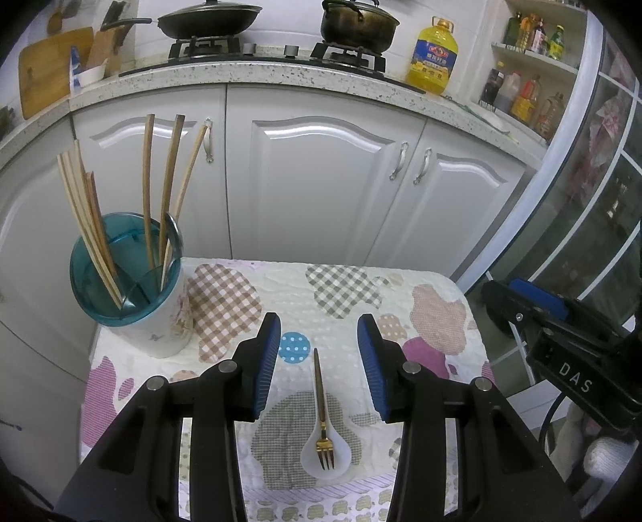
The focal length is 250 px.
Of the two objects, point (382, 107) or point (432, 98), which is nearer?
point (382, 107)

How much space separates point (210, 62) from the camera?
33.9cm

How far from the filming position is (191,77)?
326 mm

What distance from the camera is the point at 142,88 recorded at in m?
0.309

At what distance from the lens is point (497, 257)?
2.492 ft

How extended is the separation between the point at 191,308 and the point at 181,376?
0.308ft

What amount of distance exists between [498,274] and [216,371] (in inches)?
44.76

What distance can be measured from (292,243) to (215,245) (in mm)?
241

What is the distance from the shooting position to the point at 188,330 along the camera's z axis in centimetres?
25.7

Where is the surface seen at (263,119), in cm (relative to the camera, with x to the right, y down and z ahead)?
(-11.2, -30.0, 44.7)

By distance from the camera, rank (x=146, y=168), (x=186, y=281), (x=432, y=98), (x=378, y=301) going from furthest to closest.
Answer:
1. (x=432, y=98)
2. (x=378, y=301)
3. (x=186, y=281)
4. (x=146, y=168)

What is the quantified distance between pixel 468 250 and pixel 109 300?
1.067m

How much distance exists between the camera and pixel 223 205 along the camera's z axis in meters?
0.608

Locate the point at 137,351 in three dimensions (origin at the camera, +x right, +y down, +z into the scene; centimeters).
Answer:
(-22.9, 11.2, 23.7)

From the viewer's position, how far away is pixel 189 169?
192 millimetres

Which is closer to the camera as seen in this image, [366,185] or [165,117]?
[165,117]

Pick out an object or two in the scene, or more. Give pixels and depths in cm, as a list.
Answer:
- teal-rimmed utensil holder (120, 281): 20.1 cm
- speckled counter (281, 76): 36.1 cm
- quilted cloth (345, 289): 36.0 cm
- white spoon (341, 462): 20.0 cm
- slim fork (320, 402): 24.7 cm

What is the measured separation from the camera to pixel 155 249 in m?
0.225
